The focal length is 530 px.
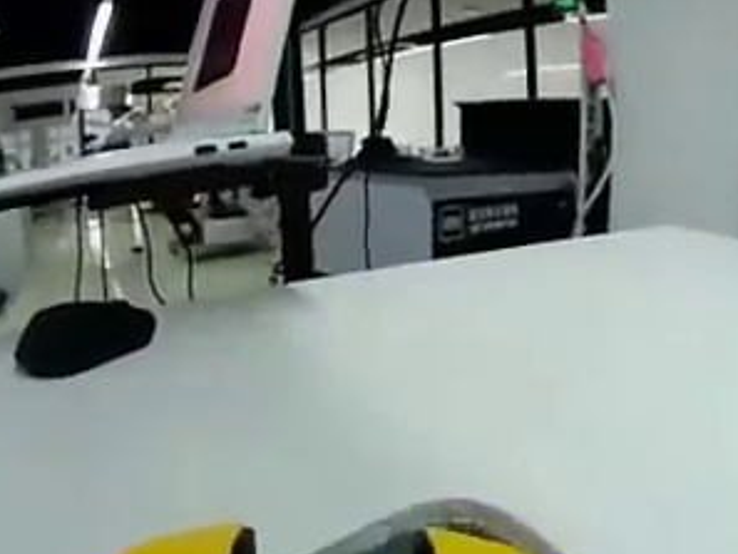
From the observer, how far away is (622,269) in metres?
0.534

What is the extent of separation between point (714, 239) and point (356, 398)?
30.25 inches

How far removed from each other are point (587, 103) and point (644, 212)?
0.584m

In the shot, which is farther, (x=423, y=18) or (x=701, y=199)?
(x=423, y=18)

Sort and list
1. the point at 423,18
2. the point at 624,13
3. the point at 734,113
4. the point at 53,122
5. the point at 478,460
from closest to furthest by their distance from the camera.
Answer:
the point at 478,460, the point at 734,113, the point at 624,13, the point at 423,18, the point at 53,122

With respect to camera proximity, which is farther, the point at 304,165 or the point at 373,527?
the point at 304,165

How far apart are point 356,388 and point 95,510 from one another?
0.150 m

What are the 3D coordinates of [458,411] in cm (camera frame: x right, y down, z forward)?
(4.5, 6.6, 25.1)

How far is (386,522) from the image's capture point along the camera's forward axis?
162 mm

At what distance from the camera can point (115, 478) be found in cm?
18.8

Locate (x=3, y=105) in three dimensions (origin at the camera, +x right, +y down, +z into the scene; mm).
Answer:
(-3875, -1913, 4438)

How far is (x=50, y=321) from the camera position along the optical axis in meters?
0.303

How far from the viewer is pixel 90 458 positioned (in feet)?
0.655

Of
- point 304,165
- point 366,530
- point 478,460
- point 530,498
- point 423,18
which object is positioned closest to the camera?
point 366,530

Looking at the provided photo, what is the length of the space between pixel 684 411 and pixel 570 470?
0.306ft

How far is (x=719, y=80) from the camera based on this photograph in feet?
6.108

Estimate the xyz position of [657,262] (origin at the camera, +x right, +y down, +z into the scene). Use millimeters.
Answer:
(357, -20, 579)

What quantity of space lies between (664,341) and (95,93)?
19.330 ft

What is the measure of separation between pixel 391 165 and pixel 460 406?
2251 mm

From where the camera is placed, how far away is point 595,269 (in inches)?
21.08

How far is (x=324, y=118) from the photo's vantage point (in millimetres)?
5562

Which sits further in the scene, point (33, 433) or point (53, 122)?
point (53, 122)

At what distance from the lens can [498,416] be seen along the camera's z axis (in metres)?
0.246
